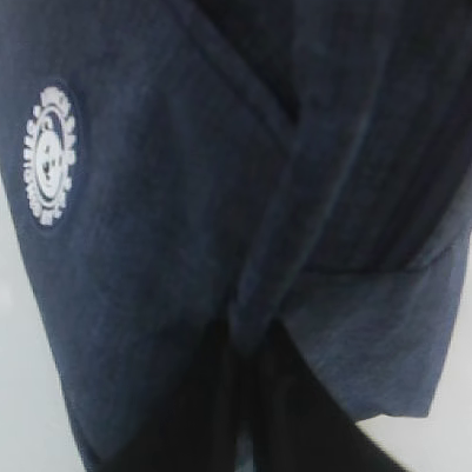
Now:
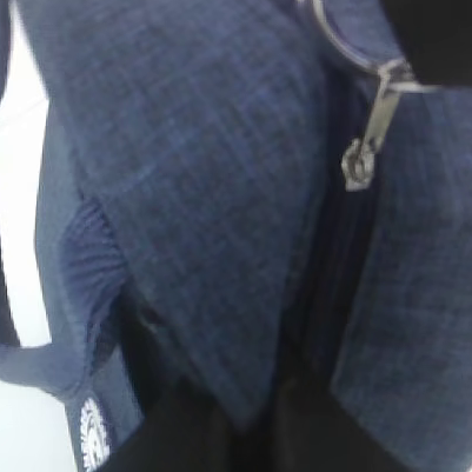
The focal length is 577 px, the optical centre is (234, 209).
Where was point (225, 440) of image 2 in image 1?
on the gripper
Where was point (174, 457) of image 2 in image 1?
on the gripper
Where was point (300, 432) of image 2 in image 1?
on the gripper
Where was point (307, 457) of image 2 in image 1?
on the gripper
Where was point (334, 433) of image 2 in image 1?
on the gripper
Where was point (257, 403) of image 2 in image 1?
on the gripper
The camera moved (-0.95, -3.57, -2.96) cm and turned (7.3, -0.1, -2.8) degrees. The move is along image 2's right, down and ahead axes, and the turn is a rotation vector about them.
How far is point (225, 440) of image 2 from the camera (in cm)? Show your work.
In image 1: it moves with the camera, so can't triangulate
Estimated depth ~ 7.7 cm
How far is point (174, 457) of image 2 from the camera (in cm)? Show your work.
In image 1: it moves with the camera, so can't triangulate
Estimated depth ~ 7.2 cm
